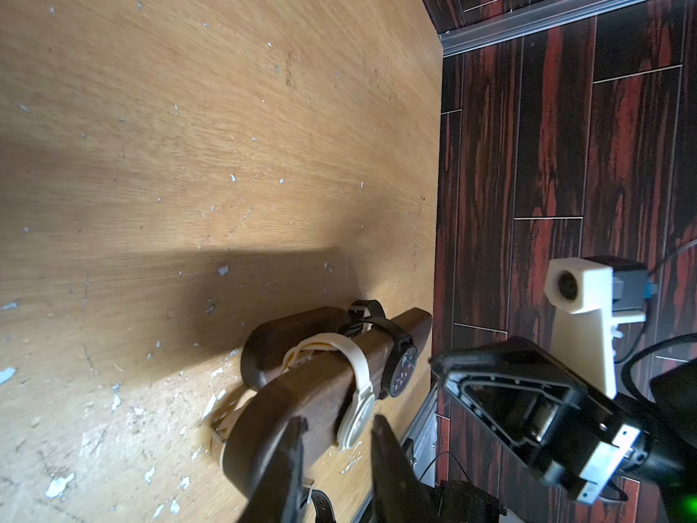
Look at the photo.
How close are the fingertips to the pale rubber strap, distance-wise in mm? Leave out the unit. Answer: 80
